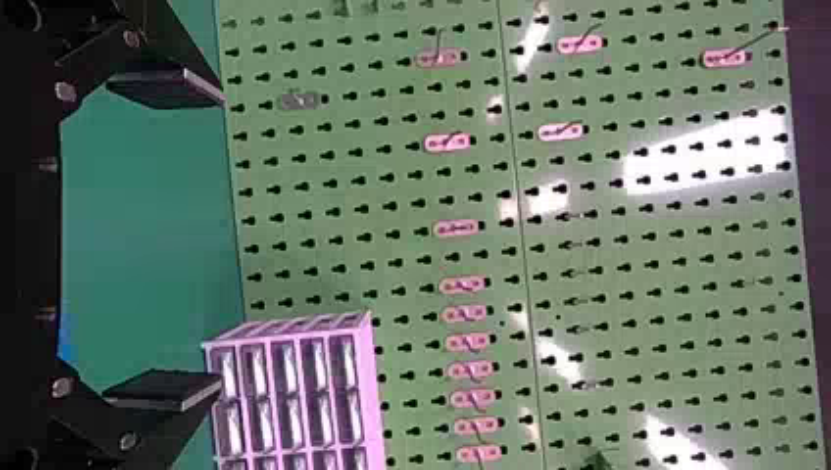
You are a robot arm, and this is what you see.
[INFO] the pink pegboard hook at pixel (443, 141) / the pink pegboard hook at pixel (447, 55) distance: 15.1 cm
